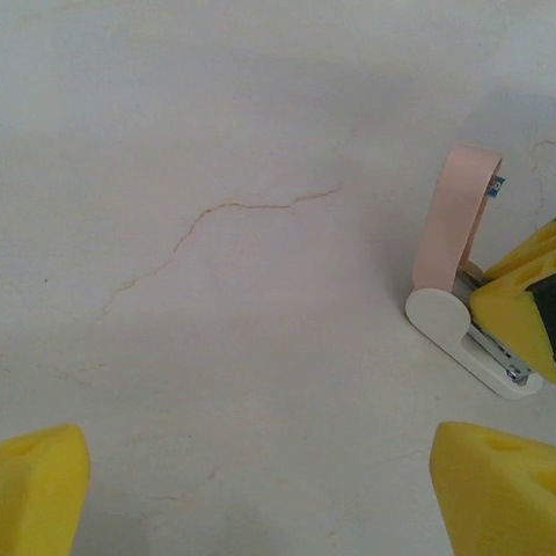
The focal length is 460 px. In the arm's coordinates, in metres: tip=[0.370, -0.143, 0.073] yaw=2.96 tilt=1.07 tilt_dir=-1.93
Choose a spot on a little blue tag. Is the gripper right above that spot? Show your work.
Little blue tag: pixel (495, 185)
Where the gripper would land: (202, 490)
Offset right in the picture ≈ 0.083 m
Offset up in the picture ≈ 0.087 m
Picture right, in the arm's axes = (cos(yaw), sin(yaw)) = (cos(2.96), sin(2.96)) = (-0.984, 0.181)
Picture up, in the arm's axes = (-sin(yaw), cos(yaw)) = (-0.181, -0.984)
Move = offset right × picture right + offset up × picture up = 0.083 × (-0.984, 0.181) + 0.087 × (-0.181, -0.984) = (-0.097, -0.071) m
New position = tip + move = (0.370, -0.143) + (-0.097, -0.071) = (0.273, -0.214) m
Length of the move = √((-0.097)² + (-0.071)²) = 0.120 m
Lined up (within 0.02 m)? 0.120 ≥ 0.02, so no
